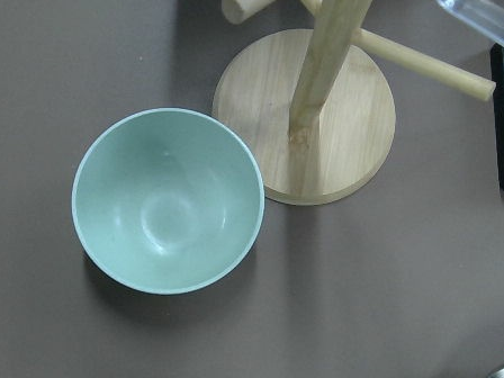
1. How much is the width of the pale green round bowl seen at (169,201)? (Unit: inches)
5.4 in
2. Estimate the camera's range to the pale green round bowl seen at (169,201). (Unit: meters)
0.416 m
